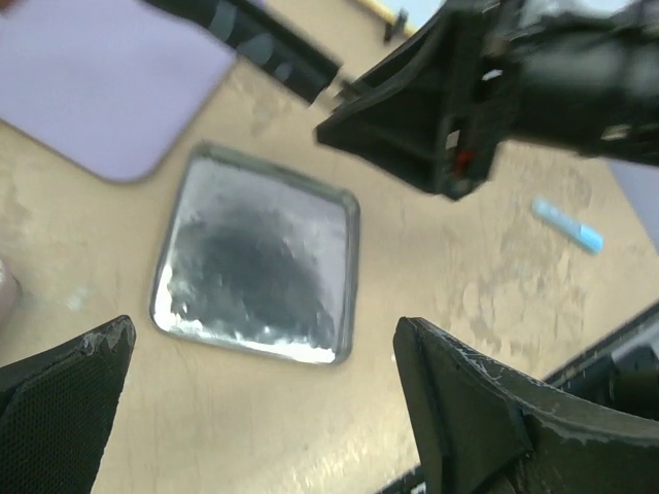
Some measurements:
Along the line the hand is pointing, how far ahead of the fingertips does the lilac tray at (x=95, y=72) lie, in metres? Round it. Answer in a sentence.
Counting only the direction the gripper points, the lilac tray at (x=95, y=72) is ahead of the jaw tips by 0.32 m.
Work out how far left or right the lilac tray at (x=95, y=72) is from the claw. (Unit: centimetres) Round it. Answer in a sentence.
The lateral move that lines the hand up with the lilac tray at (x=95, y=72) is 18 cm to the left.
